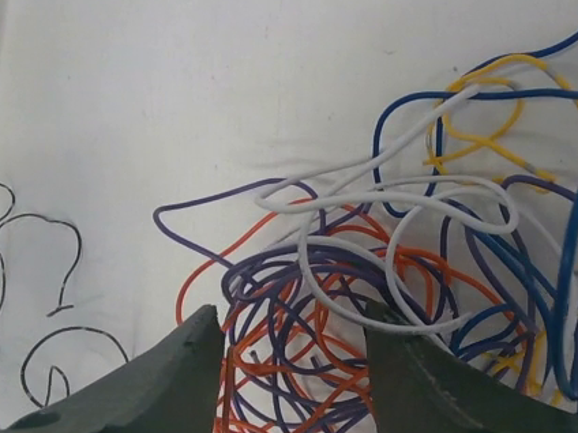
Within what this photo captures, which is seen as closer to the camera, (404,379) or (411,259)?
(404,379)

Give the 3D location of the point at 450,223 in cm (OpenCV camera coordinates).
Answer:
(4.8, 0.2, 16.1)

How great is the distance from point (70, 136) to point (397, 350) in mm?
257

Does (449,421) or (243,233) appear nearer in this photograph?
(449,421)

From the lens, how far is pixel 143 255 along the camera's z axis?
0.267 m

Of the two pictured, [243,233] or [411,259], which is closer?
[411,259]

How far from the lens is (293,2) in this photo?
0.678 feet

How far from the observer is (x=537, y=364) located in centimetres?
13.8

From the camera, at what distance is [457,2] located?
0.168 meters

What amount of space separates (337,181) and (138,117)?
0.401ft

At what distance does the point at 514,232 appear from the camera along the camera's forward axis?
0.151 metres

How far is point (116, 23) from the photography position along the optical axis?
0.277m

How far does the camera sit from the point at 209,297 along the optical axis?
237 mm

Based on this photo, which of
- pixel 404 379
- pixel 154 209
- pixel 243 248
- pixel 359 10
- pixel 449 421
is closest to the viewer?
pixel 449 421

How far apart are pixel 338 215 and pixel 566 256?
0.240 ft

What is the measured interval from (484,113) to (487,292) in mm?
53

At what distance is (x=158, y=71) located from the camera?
0.256 metres

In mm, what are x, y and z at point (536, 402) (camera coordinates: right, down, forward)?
(37, 28, 79)

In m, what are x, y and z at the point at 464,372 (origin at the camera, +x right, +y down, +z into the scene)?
(0.031, 0.028, 0.094)

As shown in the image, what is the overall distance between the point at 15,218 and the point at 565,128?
1.074 ft

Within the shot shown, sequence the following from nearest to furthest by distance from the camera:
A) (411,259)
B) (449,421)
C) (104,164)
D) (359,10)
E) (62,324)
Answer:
(449,421) → (411,259) → (359,10) → (104,164) → (62,324)

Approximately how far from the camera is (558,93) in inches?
5.86

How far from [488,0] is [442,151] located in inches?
1.79
